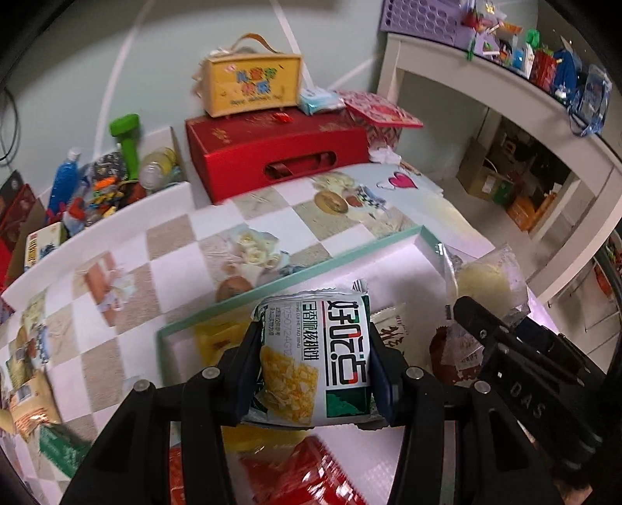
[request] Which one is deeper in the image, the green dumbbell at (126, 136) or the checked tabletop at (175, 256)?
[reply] The green dumbbell.
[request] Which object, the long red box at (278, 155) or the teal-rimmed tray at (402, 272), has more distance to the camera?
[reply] The long red box.
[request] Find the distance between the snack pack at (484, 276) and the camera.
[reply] Approximately 141 mm.
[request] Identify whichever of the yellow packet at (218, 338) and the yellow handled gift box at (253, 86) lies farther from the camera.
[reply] The yellow handled gift box.
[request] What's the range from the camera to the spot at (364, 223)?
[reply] Approximately 287 mm.
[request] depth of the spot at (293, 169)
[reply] Approximately 397 mm.
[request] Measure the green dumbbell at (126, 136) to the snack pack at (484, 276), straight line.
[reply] Approximately 609 mm.
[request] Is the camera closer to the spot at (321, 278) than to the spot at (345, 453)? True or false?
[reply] False.
